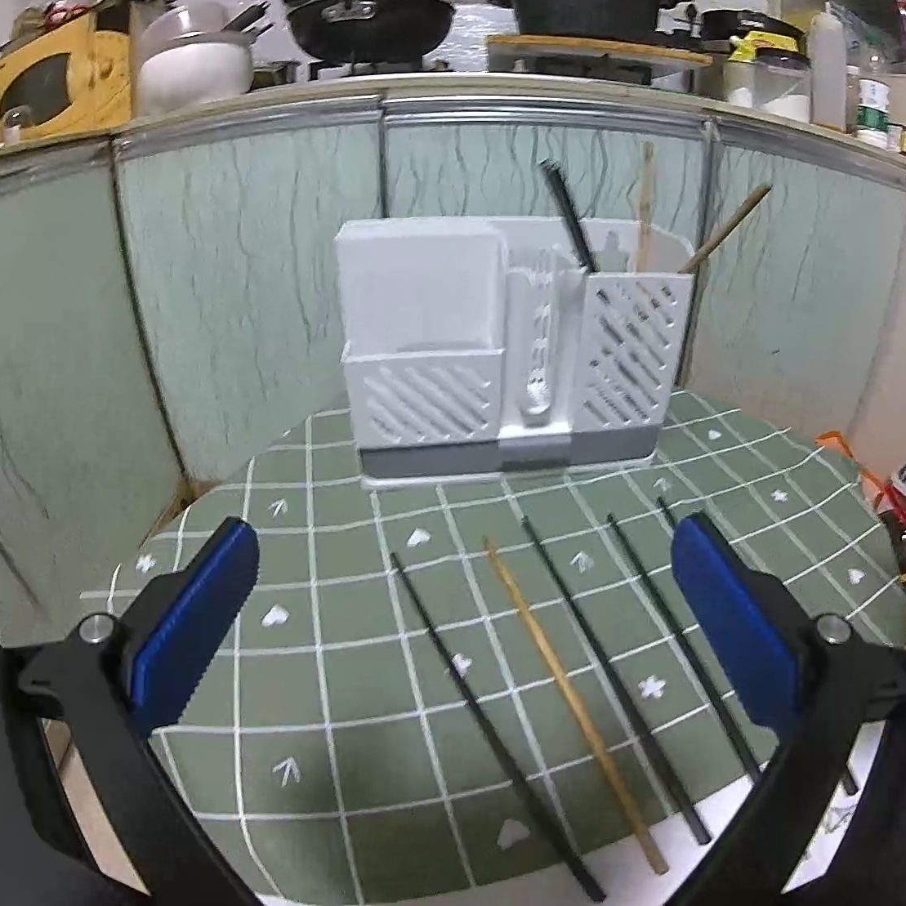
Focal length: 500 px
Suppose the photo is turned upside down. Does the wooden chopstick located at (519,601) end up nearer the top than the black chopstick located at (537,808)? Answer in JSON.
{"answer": "no"}

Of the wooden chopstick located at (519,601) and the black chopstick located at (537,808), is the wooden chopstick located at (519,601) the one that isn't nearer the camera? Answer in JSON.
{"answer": "yes"}

